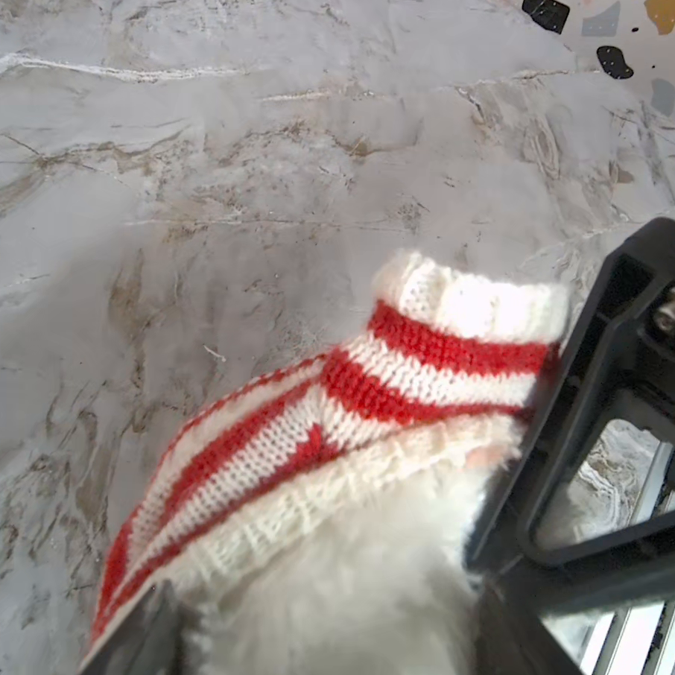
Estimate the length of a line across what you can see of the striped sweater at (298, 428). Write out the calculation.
Real span ≈ 10.5 cm
Opposite edges: (135, 508), (567, 299)
Span in pixels = √((567 − 135)² + (508 − 299)²) = 480 px
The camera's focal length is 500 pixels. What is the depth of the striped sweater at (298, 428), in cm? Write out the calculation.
Depth = focal length × real span / span in pixels = 500 × 10.5 / 480 = 10.9 cm
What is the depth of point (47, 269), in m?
0.36
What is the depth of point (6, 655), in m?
0.28
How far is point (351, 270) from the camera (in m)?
0.40
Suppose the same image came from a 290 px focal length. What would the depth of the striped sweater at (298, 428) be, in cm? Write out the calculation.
Depth = focal length × real span / span in pixels = 290 × 10.5 / 480 = 6.3 cm
